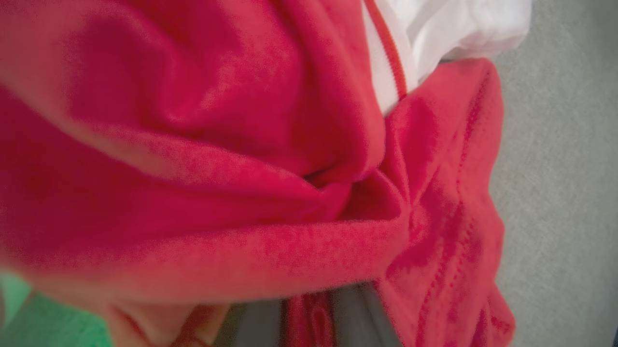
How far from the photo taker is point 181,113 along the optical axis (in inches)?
2.69

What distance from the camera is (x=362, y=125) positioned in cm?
7.4

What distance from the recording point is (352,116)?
0.07m
